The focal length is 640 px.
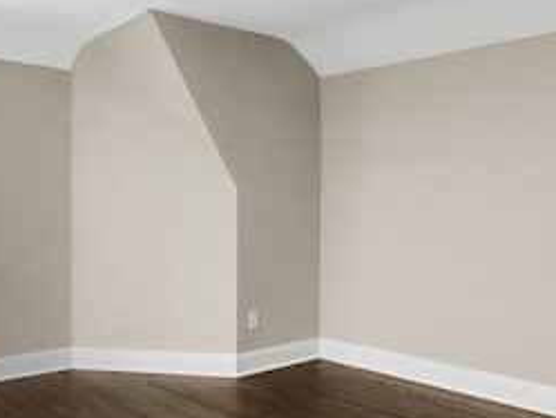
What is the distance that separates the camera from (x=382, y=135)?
4.86 metres

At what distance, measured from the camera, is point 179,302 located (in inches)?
182

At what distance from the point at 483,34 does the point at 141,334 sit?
10.2ft

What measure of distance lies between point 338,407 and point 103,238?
2.06 m

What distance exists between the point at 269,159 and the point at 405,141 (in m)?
1.00

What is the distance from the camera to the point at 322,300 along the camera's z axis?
17.1 feet

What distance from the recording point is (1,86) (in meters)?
4.30

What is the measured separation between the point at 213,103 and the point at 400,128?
139cm

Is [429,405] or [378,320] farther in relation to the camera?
[378,320]

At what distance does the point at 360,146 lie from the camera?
16.4ft

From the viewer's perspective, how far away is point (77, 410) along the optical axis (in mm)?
3766

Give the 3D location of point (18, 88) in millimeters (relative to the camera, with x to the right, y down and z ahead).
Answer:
(-1864, -862, 4389)

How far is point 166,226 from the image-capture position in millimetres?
4610

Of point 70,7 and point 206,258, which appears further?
point 206,258

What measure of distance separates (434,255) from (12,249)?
2.98 metres

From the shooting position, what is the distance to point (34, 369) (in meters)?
4.47

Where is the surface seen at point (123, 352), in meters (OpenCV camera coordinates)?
(-1.16, 1.06, 4.64)

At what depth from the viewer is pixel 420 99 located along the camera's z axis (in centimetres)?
464

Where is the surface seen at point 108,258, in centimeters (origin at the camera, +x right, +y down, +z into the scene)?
(-128, 37, 465)

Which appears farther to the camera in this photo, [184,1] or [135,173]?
[135,173]

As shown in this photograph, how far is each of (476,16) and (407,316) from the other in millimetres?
2084
